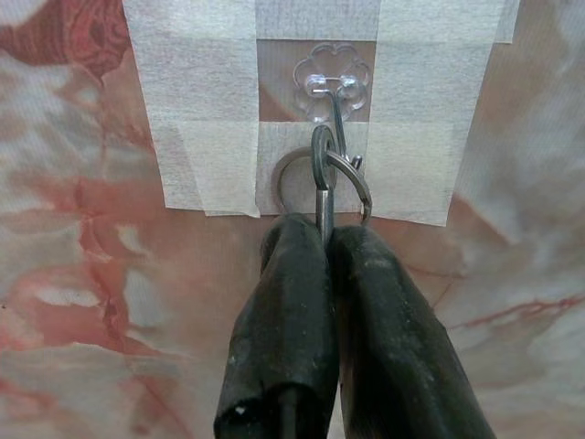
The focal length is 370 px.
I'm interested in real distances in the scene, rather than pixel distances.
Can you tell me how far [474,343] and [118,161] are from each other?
0.618ft

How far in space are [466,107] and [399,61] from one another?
28 millimetres

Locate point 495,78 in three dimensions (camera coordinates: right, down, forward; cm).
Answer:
(6.3, -4.2, 11.1)

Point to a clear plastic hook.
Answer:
[331, 81]

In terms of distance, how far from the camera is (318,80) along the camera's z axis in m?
0.109

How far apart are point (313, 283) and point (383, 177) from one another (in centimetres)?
7.1

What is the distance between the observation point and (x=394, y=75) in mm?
109

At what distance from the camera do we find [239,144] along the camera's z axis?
119mm

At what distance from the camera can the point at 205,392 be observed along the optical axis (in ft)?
0.668

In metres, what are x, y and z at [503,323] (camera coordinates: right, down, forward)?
(0.107, 0.054, 0.182)

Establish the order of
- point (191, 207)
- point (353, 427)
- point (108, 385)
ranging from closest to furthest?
1. point (353, 427)
2. point (191, 207)
3. point (108, 385)

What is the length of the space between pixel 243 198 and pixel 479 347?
15.3 centimetres

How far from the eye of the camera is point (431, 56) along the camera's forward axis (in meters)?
0.106

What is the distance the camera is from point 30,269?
0.477ft

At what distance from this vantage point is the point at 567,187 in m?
0.136

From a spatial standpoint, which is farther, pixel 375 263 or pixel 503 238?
pixel 503 238

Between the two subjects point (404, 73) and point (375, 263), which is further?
point (404, 73)

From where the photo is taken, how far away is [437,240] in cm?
14.7
